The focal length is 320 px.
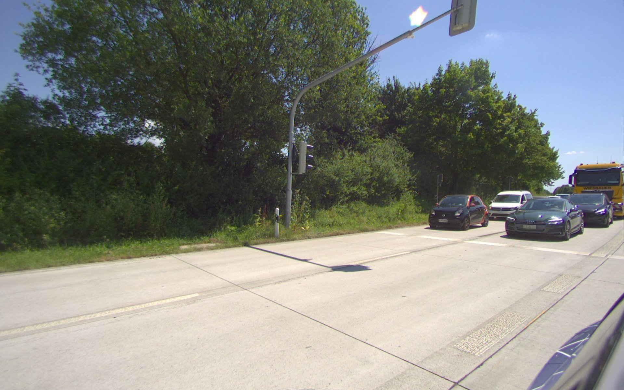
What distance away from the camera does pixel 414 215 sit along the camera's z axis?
68.3 feet

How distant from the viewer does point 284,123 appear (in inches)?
608

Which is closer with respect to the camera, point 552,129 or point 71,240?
point 71,240

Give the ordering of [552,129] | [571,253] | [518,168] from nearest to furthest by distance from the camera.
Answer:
[571,253] → [518,168] → [552,129]

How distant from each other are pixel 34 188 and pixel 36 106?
150 inches

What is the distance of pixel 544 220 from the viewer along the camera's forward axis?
10.8m

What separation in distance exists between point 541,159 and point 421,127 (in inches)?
600

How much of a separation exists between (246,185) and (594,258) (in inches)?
459

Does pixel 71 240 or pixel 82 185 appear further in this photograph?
pixel 82 185

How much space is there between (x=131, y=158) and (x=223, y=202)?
3.97 metres

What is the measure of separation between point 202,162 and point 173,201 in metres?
3.54

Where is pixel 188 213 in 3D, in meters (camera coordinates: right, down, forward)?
(-4.83, 0.87, 13.06)

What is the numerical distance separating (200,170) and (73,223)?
461 cm

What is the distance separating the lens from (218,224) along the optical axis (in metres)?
12.4

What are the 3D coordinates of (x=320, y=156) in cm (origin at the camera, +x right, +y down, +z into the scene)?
(69, -186, 1786)

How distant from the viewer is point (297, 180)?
56.7ft

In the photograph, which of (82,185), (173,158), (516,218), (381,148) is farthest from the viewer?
(381,148)

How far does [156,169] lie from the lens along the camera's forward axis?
12.9 metres

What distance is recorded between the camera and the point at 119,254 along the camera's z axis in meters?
7.94

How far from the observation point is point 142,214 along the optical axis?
12.0 meters

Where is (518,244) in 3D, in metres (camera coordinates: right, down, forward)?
(6.28, 1.53, 9.63)

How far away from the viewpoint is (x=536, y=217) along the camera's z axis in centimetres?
1101

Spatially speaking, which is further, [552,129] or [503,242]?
[552,129]
